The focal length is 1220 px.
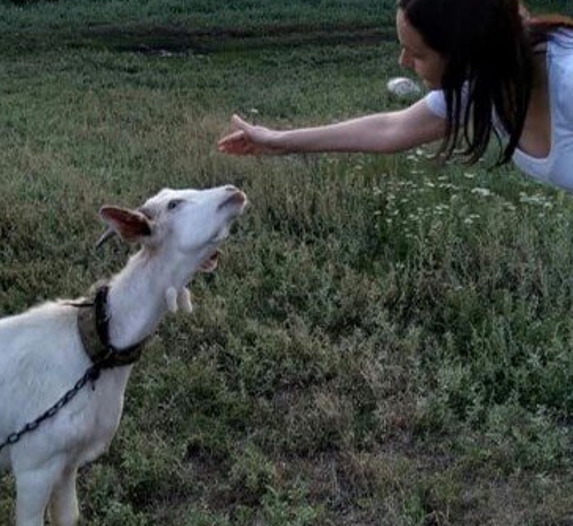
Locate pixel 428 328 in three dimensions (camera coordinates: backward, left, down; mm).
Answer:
(-6030, -700, 321)

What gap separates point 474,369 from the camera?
18.1 ft

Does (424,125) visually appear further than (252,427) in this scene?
No

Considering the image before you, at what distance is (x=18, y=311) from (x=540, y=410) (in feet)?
8.96

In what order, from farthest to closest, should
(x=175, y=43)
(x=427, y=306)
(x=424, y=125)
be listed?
(x=175, y=43)
(x=427, y=306)
(x=424, y=125)

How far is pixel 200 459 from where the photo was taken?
4.99 metres

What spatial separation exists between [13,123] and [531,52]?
8.53 m

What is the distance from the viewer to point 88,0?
71.2 ft

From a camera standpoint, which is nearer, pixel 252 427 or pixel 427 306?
pixel 252 427

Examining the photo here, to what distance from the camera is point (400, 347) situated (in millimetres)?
5757

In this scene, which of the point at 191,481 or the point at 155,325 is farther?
the point at 191,481

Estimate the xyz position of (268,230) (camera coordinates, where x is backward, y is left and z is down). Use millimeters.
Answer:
(-7224, 107, -191)

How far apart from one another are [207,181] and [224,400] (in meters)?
3.00

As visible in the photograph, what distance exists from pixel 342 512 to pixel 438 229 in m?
2.63

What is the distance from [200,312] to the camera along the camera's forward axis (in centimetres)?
614

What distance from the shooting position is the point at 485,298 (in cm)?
620

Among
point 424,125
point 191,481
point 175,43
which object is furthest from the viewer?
point 175,43

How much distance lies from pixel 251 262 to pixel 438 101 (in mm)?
3356

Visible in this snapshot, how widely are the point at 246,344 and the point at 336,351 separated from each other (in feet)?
1.50

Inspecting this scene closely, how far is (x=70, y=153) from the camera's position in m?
9.36

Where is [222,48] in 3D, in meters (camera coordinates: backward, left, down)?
(-16.60, 0.87, -2.92)

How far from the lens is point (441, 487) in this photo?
15.0 feet

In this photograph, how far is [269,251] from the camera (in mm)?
6831
